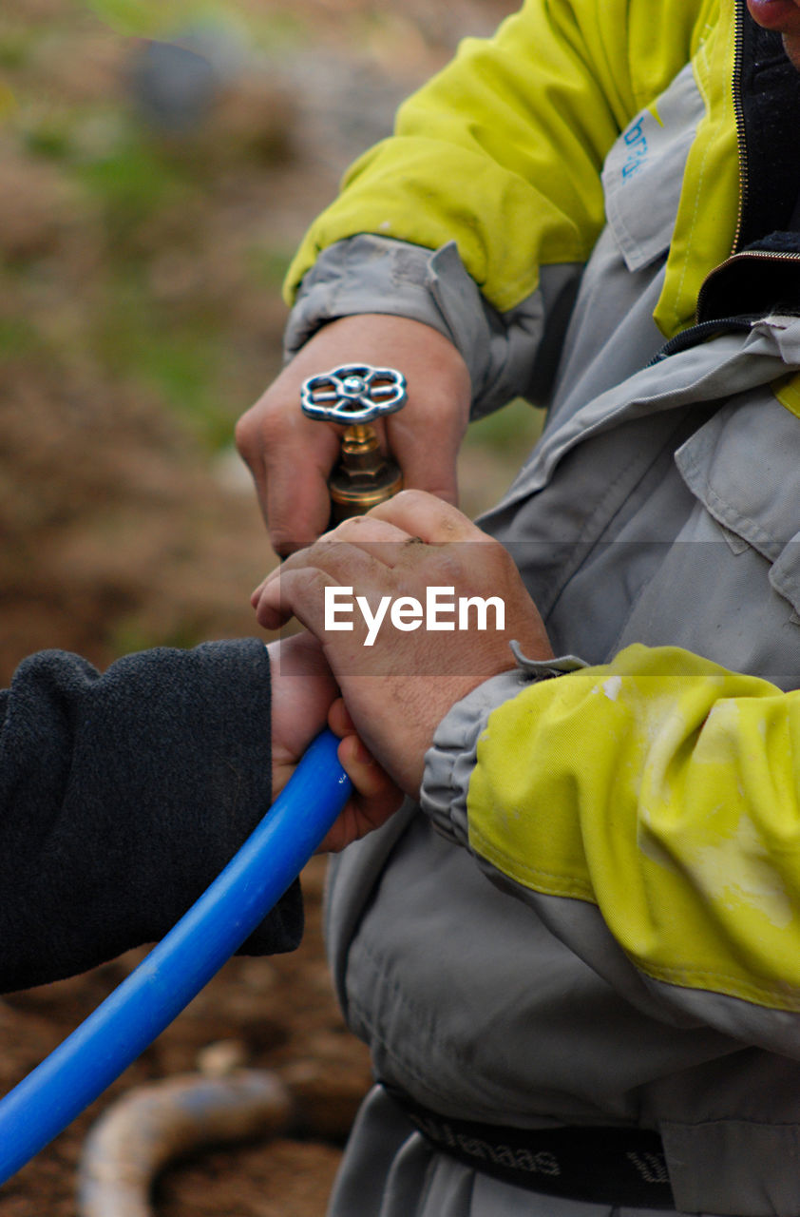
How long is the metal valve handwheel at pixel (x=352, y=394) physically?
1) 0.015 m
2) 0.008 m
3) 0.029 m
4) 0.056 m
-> 4) 0.056 m
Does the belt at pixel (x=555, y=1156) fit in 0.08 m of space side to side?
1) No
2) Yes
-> 2) Yes
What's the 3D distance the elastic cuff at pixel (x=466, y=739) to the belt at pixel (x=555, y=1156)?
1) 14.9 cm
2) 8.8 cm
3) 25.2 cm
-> 3) 25.2 cm
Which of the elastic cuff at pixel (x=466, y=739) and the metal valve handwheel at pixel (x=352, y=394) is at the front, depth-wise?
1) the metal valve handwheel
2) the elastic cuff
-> 2) the elastic cuff
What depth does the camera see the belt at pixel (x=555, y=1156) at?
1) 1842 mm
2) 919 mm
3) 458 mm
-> 2) 919 mm
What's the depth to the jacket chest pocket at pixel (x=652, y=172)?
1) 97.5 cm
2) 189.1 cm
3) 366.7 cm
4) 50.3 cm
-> 1) 97.5 cm
